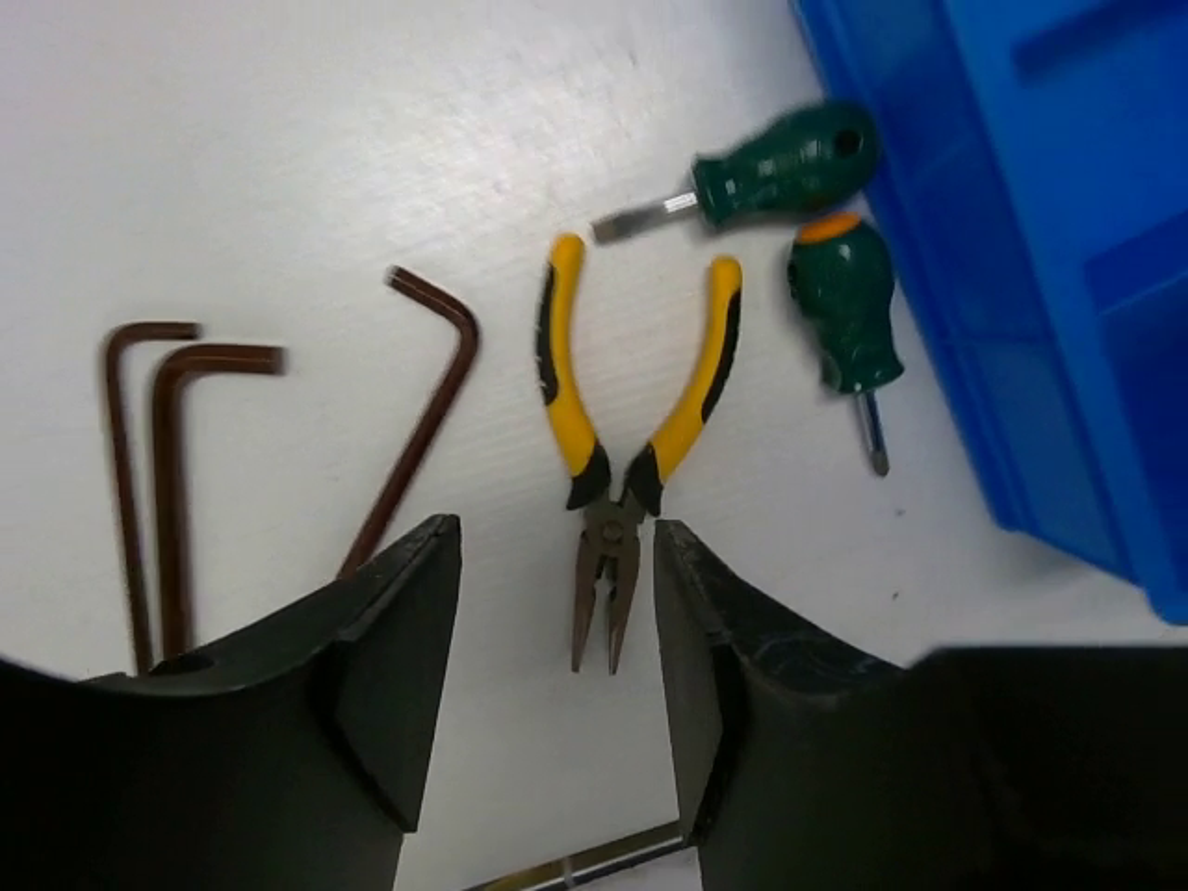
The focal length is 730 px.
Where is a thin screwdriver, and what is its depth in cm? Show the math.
Position in the image: (813, 156)
Opposite edges: (597, 239), (875, 135)
Apparent size = √((875 - 597)² + (239 - 135)²) = 297 px
Actual size ≈ 9.6 cm
Distance from the camera = focal length · actual size / apparent size = 730 · 9.6 / 297 = 23.6 cm
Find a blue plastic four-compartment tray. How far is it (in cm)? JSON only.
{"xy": [1029, 190], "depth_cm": 18.3}
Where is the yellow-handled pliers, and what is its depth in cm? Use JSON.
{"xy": [607, 546], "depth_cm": 27.4}
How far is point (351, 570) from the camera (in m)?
0.276
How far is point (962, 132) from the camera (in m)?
0.195
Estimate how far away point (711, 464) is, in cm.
27.9
